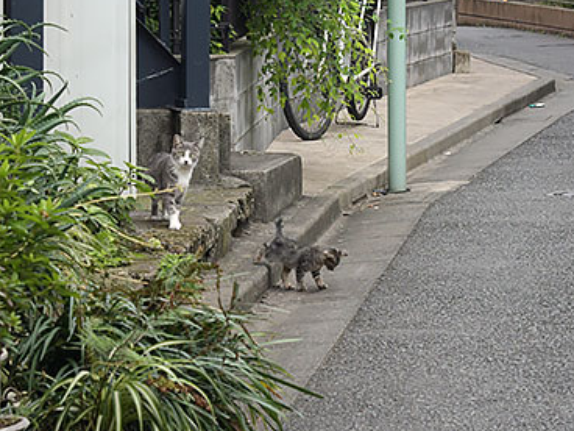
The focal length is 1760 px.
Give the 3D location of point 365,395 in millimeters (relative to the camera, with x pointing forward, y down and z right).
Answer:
(6931, 705, 309)

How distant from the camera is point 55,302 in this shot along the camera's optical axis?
18.3ft

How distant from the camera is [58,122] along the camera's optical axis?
7398 millimetres

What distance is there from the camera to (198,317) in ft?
18.8

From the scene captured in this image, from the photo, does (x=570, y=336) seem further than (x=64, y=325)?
Yes

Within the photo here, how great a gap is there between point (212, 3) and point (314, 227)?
1961mm

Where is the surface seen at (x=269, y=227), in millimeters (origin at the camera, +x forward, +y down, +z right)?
(10097, 66, -101)

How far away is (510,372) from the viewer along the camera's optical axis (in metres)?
7.18

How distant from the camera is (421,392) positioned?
273 inches

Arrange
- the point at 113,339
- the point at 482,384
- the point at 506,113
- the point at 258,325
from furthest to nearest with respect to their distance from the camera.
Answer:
the point at 506,113 → the point at 258,325 → the point at 482,384 → the point at 113,339

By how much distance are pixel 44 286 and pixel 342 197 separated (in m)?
6.69

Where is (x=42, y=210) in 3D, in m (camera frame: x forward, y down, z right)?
(5.09, -0.02, -0.69)

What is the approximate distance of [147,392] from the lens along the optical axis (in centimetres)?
513

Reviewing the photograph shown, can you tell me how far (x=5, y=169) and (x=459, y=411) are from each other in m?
2.29

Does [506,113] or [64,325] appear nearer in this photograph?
[64,325]

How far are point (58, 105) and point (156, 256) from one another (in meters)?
1.32

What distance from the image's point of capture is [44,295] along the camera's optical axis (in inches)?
209

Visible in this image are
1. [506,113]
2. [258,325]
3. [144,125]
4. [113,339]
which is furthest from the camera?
[506,113]

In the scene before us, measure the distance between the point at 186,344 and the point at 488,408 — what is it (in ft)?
5.08

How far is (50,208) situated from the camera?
5168mm

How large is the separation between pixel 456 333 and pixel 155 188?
176 centimetres

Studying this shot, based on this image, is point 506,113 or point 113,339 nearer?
point 113,339

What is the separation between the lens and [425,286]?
9054mm
